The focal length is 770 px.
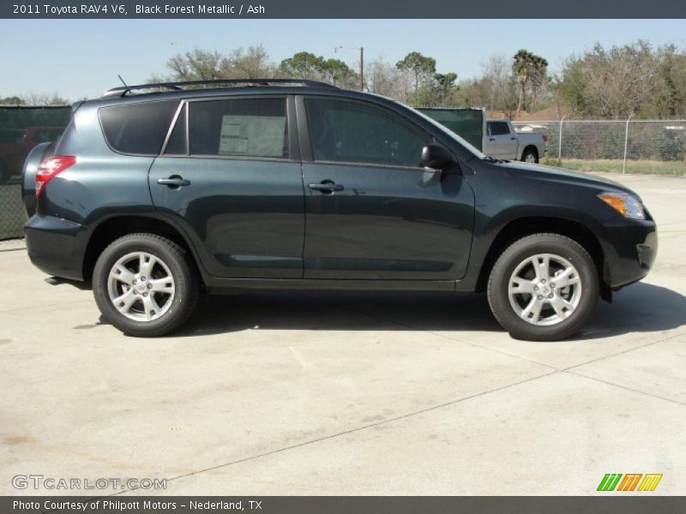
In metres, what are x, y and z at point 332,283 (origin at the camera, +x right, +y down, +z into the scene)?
(-0.08, 0.20, 5.82)

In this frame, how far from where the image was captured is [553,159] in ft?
93.2

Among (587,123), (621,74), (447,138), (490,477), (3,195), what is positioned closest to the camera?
(490,477)

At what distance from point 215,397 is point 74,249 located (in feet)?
6.58

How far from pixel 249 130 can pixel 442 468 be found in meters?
3.21

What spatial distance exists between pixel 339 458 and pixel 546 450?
1.03m

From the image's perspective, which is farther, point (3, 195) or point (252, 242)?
point (3, 195)

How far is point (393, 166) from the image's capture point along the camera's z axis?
226 inches

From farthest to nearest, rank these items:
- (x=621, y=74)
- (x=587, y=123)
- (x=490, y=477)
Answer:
(x=621, y=74) → (x=587, y=123) → (x=490, y=477)

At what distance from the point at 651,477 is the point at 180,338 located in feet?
11.8

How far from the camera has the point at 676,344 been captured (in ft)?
18.4

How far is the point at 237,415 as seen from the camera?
170 inches

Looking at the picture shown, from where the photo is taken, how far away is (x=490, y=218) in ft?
18.5

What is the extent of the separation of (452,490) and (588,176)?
3.58 m

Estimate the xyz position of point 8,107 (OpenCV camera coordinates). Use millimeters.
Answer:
(-4576, -2045, 10484)

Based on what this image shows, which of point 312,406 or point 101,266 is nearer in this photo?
point 312,406

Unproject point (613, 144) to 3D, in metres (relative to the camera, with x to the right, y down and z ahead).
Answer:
(9.65, -4.02, 27.36)

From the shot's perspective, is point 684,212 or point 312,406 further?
point 684,212

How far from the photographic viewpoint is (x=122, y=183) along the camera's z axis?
5773 mm

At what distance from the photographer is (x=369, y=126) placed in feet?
19.0

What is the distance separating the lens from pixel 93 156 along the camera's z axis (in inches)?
232

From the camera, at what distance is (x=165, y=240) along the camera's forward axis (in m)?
5.84

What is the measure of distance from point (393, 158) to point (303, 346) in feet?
5.11
